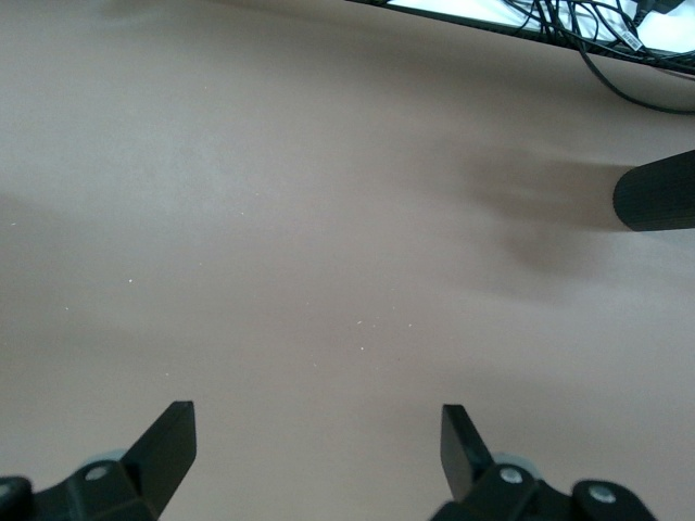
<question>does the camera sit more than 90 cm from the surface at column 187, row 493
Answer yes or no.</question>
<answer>No</answer>
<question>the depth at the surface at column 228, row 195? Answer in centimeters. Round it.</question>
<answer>That's 61 cm.</answer>
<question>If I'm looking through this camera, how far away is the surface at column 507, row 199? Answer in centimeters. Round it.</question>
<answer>Looks like 61 cm.</answer>
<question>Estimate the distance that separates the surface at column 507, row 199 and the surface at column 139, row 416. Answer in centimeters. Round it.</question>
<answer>~63 cm</answer>
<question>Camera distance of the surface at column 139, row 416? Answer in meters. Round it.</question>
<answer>The camera is 0.62 m from the surface at column 139, row 416.</answer>
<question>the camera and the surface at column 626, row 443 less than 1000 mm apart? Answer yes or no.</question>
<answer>Yes</answer>
